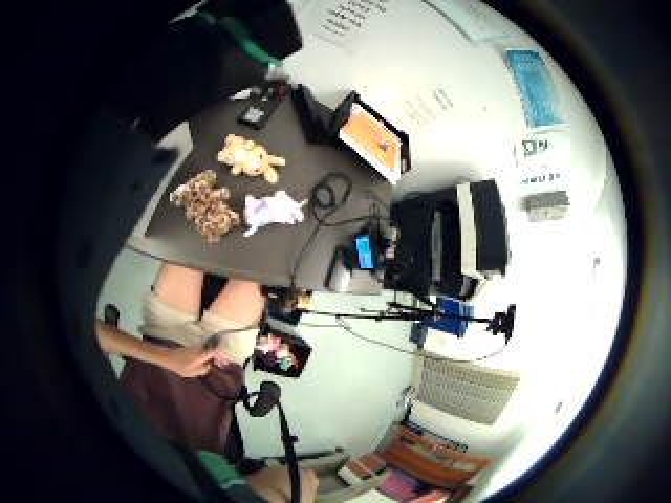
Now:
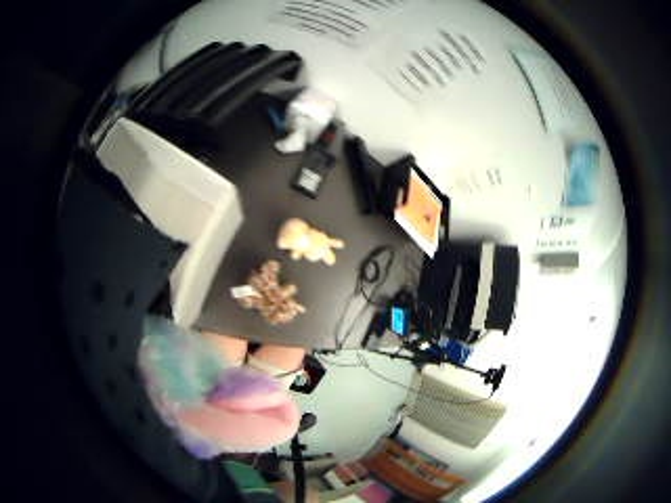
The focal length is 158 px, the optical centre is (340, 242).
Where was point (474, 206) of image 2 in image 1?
[435, 140]
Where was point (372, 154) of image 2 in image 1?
[320, 100]
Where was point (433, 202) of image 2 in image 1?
[387, 135]
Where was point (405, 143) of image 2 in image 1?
[346, 81]
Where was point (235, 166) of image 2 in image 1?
[193, 113]
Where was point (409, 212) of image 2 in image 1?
[358, 136]
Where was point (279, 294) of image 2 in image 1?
[209, 193]
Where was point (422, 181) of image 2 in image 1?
[372, 116]
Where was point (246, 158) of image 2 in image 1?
[203, 107]
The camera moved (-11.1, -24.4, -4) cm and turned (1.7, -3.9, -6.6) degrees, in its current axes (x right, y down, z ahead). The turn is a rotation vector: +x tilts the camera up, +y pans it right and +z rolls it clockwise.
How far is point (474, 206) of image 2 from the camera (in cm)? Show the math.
Same point in image 1: (435, 140)
Lens distortion: too large to triangulate
Depth ≈ 63.6 cm
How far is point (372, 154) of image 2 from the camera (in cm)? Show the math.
Same point in image 1: (320, 100)
Lens distortion: too large to triangulate
Depth ≈ 59.1 cm
